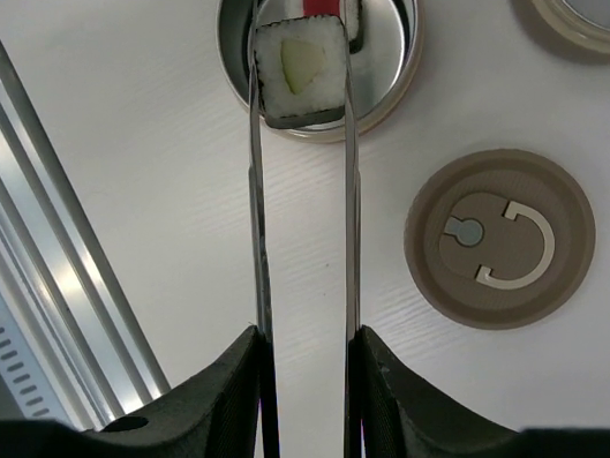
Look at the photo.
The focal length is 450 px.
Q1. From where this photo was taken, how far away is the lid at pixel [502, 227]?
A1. 28.3cm

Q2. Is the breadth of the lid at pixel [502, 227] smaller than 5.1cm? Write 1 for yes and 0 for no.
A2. 0

